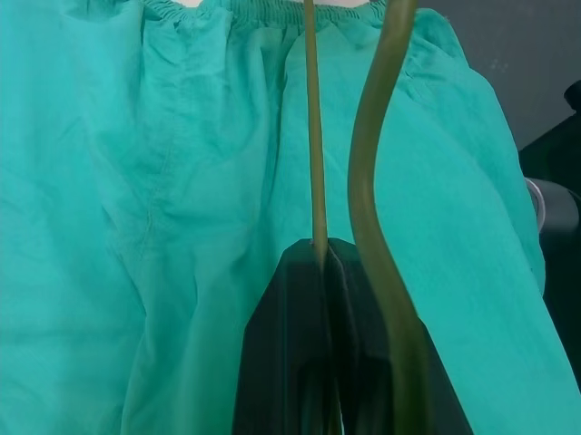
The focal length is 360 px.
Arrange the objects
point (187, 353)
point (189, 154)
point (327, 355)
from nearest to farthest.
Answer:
point (327, 355), point (187, 353), point (189, 154)

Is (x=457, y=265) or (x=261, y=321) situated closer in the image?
(x=261, y=321)

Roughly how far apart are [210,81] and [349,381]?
6.76 inches

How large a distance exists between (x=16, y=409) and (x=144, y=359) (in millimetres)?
47

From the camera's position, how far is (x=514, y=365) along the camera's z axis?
0.14 meters

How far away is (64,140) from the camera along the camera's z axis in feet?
0.55

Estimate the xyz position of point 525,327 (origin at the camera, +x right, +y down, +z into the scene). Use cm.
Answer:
(9.7, 4.6, 14.7)

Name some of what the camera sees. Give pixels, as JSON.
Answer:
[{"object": "wire", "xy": [314, 136]}]

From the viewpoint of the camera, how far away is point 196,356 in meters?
0.13

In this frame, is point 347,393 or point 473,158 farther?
point 473,158

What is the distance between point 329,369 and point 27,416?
0.12 meters

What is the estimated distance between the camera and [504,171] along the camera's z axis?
0.19 m

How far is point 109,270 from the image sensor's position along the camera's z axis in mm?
142

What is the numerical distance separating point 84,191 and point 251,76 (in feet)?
0.34

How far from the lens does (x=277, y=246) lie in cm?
15.6

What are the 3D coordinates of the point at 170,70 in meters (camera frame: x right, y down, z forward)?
(-0.068, -0.083, 0.198)

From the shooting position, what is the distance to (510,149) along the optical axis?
199 mm

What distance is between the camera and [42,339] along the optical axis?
131 mm
